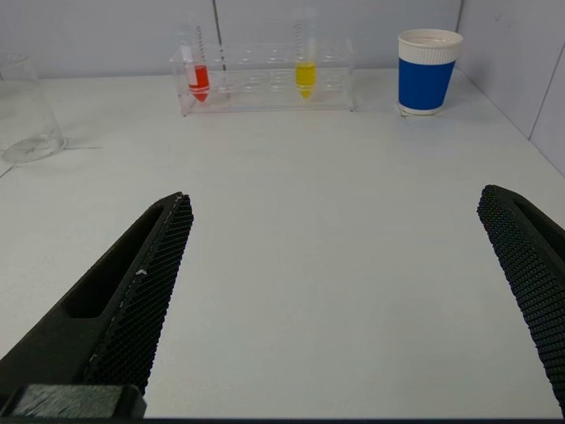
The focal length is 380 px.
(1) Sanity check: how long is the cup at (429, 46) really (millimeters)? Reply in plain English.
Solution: A ruler laid along the cup at (429, 46) would read about 109mm.
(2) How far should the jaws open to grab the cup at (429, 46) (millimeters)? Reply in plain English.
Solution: For the cup at (429, 46), the width is 63mm.
